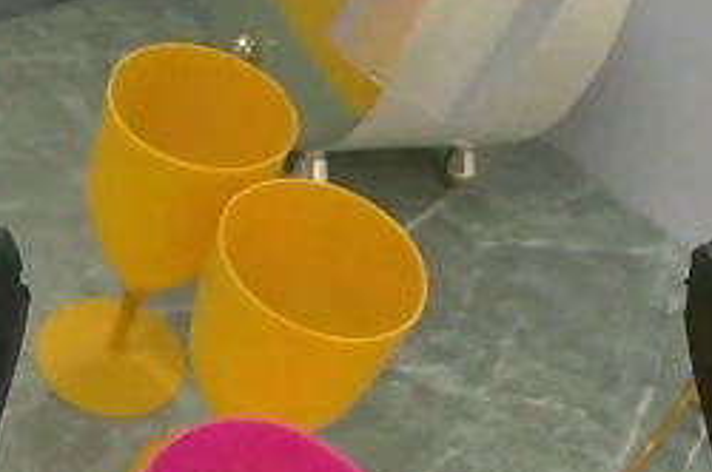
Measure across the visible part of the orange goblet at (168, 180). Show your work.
Actual size ≈ 18.5 cm
Opposite edges: (66, 399), (228, 54)
Size in pixels = sqrt((228 - 66)^2 + (399 - 54)^2) = 381 px
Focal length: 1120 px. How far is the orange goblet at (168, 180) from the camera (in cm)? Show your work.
Depth = focal length * actual size / size in pixels = 1120 * 18.5 / 381 = 54.4 cm
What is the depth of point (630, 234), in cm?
82.9
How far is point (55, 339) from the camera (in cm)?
55.0
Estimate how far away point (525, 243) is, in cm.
77.0
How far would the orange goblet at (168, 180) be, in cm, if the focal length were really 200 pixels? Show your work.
Depth = focal length * actual size / size in pixels = 200 * 18.5 / 381 = 9.7 cm
